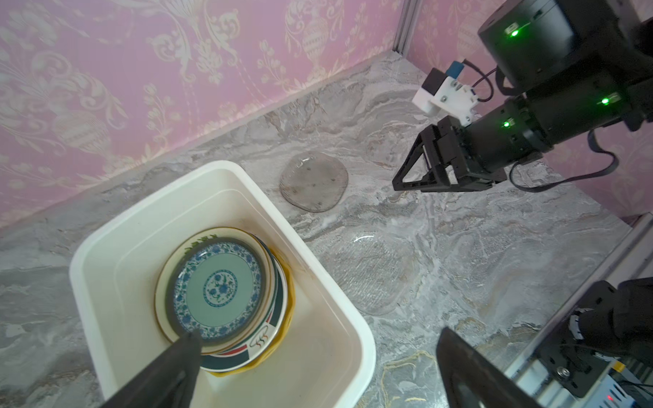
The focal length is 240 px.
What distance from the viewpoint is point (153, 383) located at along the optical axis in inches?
2.68

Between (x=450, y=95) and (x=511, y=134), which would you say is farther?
(x=450, y=95)

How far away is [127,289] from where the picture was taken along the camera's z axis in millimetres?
331

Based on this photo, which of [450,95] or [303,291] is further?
[303,291]

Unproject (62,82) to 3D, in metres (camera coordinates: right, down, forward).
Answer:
(-0.460, -0.197, 0.406)

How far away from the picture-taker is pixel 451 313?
432mm

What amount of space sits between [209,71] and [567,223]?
0.821 metres

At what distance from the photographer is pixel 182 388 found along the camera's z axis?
8.2 cm

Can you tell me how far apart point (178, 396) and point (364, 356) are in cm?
20.1

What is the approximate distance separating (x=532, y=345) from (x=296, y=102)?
699 mm

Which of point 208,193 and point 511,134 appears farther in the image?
point 208,193

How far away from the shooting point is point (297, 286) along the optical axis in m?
0.443

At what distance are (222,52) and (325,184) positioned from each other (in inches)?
13.84

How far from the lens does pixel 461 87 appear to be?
303 millimetres

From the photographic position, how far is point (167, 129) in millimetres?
569

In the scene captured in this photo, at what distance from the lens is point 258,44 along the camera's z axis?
557 mm

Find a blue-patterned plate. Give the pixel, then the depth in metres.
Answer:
(218, 287), 0.388 metres

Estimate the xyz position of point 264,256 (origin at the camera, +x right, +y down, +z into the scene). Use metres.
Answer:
(-0.101, 0.079, 0.392)
